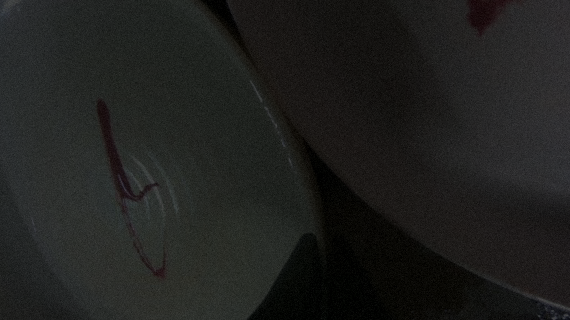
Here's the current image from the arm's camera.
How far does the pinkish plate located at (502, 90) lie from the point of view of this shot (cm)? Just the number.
8.8
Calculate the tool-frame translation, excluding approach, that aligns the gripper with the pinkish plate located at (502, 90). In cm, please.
right by 4.5, up by 4.1
